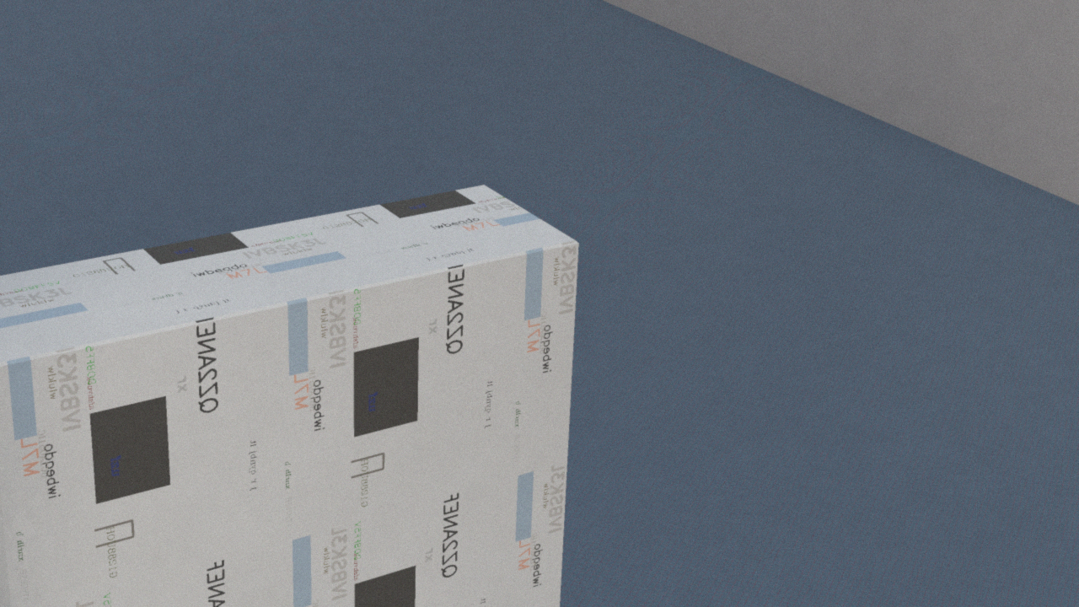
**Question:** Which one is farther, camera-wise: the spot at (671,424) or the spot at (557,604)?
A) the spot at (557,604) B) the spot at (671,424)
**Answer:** B

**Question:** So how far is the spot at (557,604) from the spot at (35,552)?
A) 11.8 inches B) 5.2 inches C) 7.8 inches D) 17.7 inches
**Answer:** C

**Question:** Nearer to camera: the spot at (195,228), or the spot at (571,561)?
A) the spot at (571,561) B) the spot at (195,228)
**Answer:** A

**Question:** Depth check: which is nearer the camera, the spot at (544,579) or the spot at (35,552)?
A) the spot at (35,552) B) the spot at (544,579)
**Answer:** A

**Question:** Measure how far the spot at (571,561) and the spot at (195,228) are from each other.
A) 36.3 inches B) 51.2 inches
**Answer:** B

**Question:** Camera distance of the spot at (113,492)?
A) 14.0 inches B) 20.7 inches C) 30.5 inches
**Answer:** B

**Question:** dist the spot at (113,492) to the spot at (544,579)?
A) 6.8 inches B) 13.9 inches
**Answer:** A

